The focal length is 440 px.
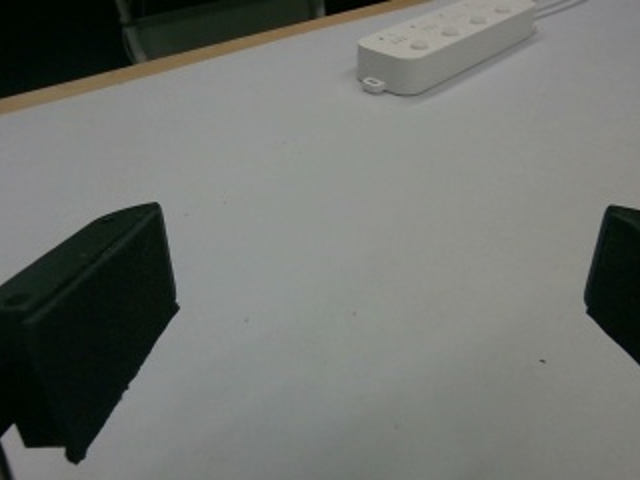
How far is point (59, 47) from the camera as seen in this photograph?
60.67 inches

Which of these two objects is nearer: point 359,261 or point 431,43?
point 359,261

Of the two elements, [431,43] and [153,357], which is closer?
[153,357]

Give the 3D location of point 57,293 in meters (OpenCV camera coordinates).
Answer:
(-0.038, 0.008, 0.065)

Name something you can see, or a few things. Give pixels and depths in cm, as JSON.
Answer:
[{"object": "power strip", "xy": [449, 41], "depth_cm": 36.0}]

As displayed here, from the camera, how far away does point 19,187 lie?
0.31m

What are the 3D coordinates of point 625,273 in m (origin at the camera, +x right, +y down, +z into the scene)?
(0.059, 0.006, 0.080)

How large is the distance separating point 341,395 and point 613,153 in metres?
0.25

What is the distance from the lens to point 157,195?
0.29 metres

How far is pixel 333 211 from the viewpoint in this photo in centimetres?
25.9

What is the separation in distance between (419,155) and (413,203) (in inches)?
2.15

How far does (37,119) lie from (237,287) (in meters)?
0.29

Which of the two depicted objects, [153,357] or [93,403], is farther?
[153,357]

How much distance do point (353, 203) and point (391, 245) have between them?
0.140 feet

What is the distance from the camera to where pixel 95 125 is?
37.0 cm

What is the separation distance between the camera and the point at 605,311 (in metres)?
0.09

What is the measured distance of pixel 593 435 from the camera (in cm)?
14.9

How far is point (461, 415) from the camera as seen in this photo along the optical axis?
16.0 cm
